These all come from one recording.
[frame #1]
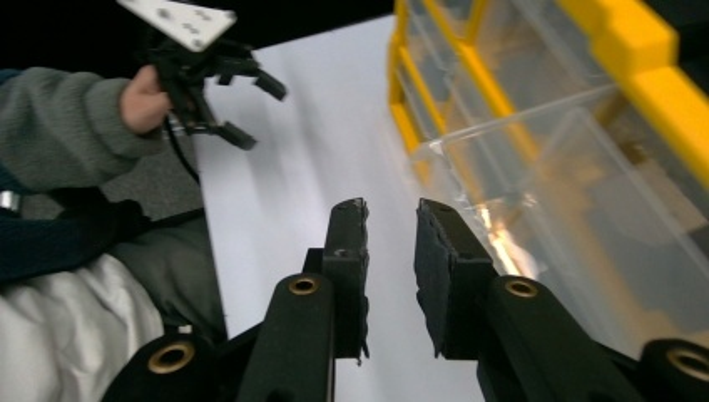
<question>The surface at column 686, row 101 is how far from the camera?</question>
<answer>13.7 cm</answer>
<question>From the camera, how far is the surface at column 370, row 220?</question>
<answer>45.1 cm</answer>
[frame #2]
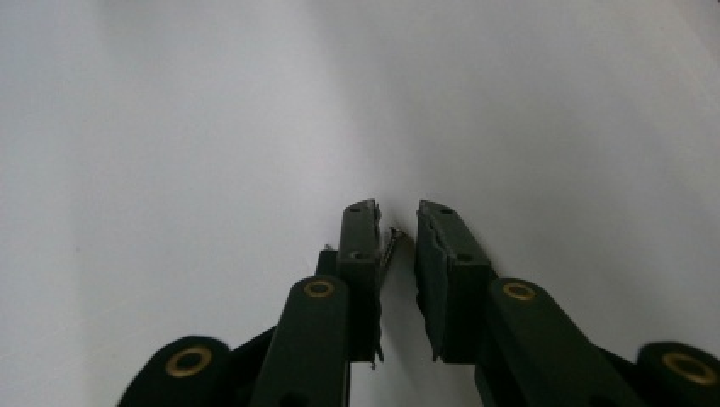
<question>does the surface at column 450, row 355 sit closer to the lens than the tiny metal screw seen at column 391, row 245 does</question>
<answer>yep</answer>
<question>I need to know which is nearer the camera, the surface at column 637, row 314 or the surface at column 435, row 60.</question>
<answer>the surface at column 637, row 314</answer>
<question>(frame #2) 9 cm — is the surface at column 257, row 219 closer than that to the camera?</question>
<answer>nope</answer>
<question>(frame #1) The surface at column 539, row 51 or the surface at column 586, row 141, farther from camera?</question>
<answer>the surface at column 539, row 51</answer>
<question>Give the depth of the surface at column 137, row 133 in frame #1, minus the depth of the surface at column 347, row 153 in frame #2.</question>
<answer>29.6 cm</answer>
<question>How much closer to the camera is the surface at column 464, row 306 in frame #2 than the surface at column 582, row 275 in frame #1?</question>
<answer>12.8 cm</answer>
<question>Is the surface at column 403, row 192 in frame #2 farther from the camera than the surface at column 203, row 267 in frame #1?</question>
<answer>nope</answer>
